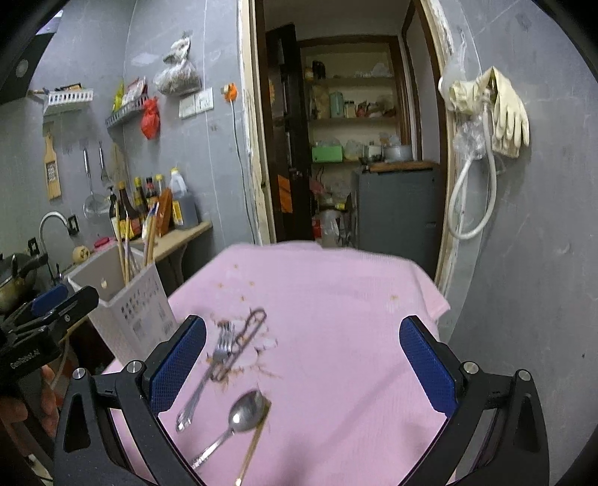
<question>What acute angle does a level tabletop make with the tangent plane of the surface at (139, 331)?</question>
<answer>around 88 deg</answer>
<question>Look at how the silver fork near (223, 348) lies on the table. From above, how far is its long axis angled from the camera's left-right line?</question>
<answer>around 82 deg</answer>
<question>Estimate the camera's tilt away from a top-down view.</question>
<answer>around 67 deg</answer>
